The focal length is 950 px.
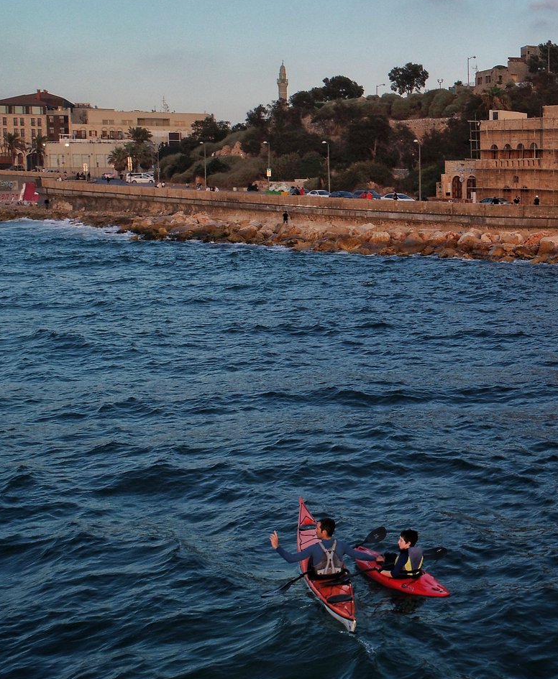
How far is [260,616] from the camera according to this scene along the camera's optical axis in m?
14.0

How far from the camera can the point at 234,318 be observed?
39.0m

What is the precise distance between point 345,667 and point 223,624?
200 centimetres

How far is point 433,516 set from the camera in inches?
677

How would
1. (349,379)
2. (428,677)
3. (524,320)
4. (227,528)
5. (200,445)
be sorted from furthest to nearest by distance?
(524,320) → (349,379) → (200,445) → (227,528) → (428,677)

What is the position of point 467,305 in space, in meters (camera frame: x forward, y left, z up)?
(40.83, -8.14, 1.49)

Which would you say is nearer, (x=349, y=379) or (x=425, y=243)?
(x=349, y=379)

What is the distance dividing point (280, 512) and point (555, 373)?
13.2m

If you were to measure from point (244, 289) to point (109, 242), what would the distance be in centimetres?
3124

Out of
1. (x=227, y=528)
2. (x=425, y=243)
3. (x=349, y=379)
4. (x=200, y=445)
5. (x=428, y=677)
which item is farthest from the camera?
(x=425, y=243)

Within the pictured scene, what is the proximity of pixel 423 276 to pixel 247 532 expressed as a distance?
119 feet

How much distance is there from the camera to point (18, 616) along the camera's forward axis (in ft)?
46.6

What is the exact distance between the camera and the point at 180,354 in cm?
3148

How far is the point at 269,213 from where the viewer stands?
77.4m

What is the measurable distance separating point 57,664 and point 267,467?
762 centimetres

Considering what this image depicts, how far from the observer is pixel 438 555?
586 inches

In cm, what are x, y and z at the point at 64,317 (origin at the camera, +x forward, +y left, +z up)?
(3984, 897, 92)

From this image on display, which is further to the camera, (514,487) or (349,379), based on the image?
(349,379)

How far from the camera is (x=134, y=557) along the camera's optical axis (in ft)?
52.1

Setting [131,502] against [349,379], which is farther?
[349,379]

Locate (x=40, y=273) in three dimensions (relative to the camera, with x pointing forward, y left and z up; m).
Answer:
(56.08, 14.06, 3.92)

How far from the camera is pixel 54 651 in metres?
13.3

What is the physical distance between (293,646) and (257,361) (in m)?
17.3
